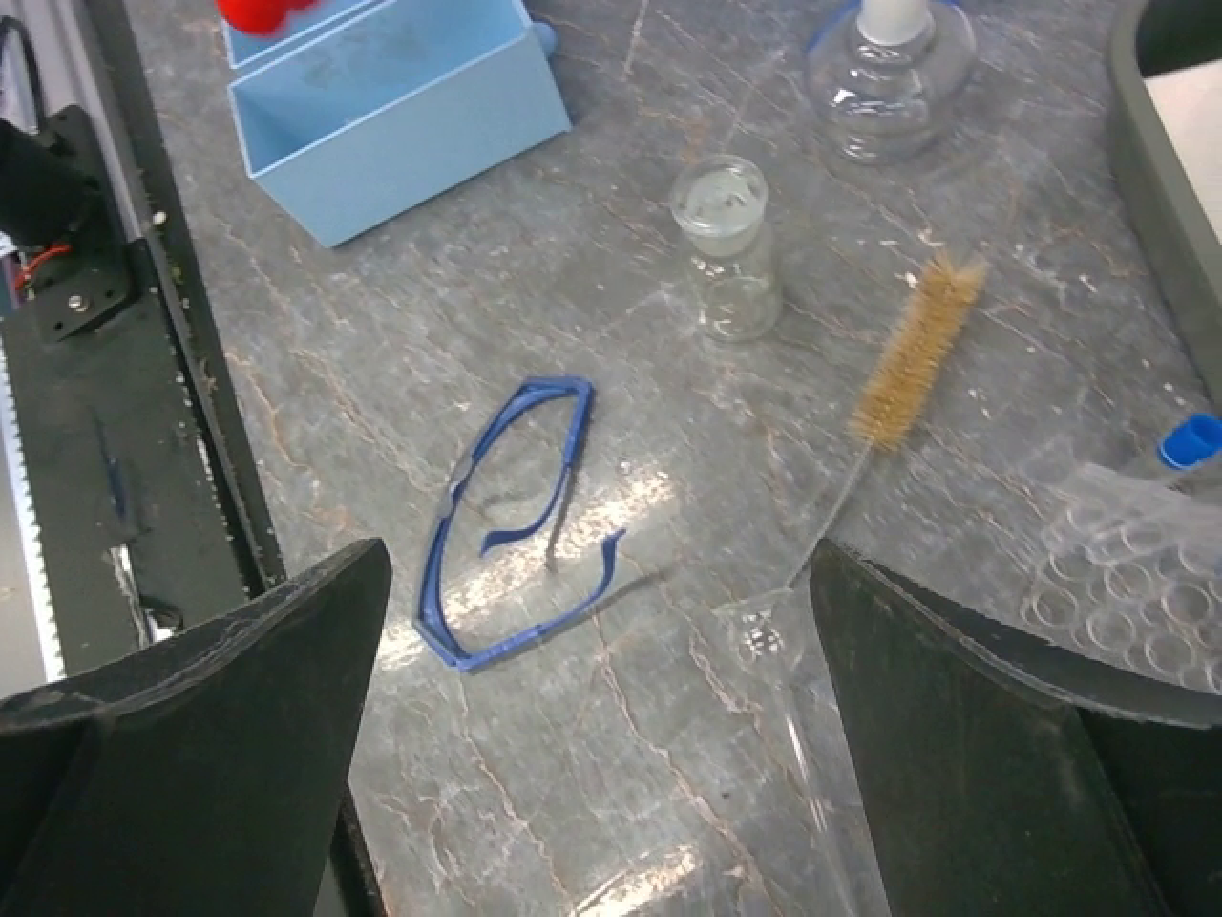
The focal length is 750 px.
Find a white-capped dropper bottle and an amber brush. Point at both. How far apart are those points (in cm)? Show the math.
White-capped dropper bottle: pixel (888, 67), depth ~ 33.2 cm
Amber brush: pixel (915, 352), depth ~ 32.9 cm
Difference in the image plane ~ 12.9 cm
Depth difference = 33.2 - 32.9 = 0.3 cm
Distance = sqrt(difference in the image plane**2 + depth difference**2) = sqrt(12.9**2 + 0.3**2) = 12.9 cm
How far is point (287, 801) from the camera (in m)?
0.103
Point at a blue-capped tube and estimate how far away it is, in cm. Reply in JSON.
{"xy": [1188, 440], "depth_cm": 23.0}
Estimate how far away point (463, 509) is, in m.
0.380
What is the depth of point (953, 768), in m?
0.090
